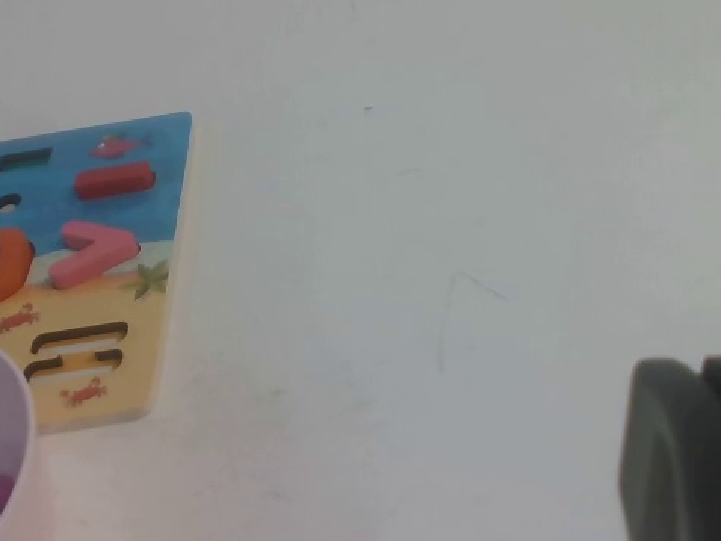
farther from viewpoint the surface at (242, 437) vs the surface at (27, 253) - the surface at (27, 253)
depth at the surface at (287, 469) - 29.6 cm
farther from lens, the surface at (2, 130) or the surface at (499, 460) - the surface at (2, 130)
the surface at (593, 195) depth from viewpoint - 36.3 cm
